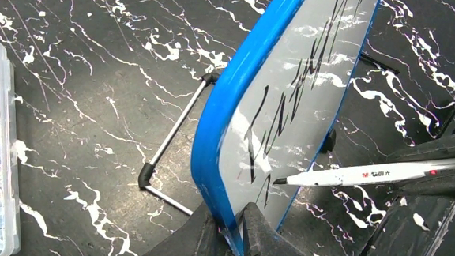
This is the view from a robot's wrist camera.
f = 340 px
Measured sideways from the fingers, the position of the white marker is 8 centimeters right.
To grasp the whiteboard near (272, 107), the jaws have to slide right.
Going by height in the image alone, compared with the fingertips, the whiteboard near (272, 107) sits higher.
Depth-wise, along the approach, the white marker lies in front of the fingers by 3 centimeters.
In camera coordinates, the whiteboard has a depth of 11 centimeters.
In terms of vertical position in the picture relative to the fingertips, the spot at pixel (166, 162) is further up.
